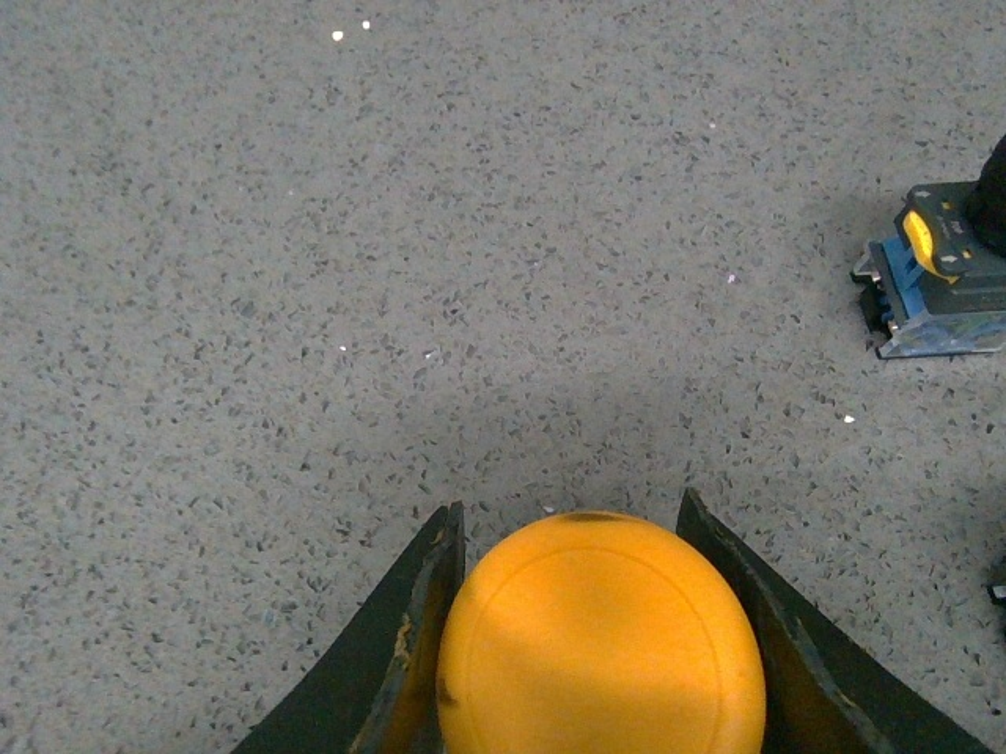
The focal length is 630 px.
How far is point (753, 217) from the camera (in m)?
0.192
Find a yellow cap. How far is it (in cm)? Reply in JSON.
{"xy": [599, 636], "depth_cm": 7.1}
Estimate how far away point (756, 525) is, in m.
0.153
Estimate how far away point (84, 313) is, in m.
0.187
